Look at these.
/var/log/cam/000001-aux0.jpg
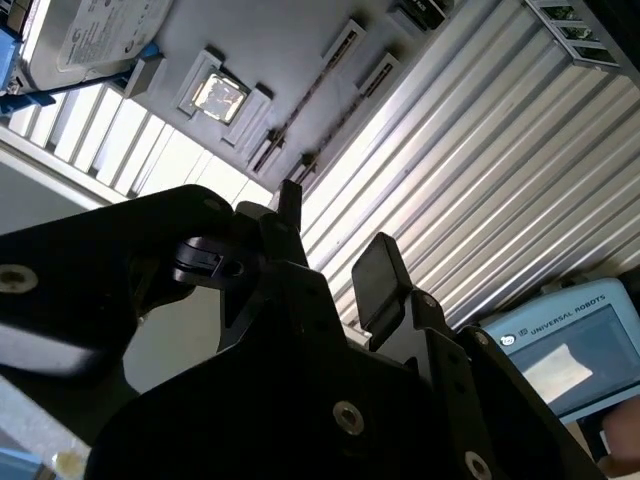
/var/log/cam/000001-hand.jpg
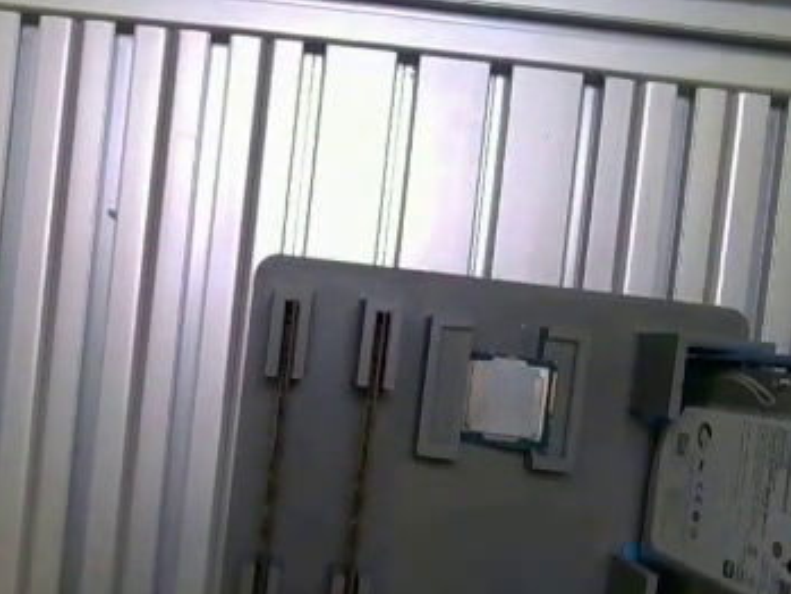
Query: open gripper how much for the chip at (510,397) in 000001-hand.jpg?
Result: It's about 1.3 inches across.
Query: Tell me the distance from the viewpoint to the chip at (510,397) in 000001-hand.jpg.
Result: 14.2 inches from the camera.
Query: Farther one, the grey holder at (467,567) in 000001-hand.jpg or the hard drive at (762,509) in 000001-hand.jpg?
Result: The grey holder lies farther out.
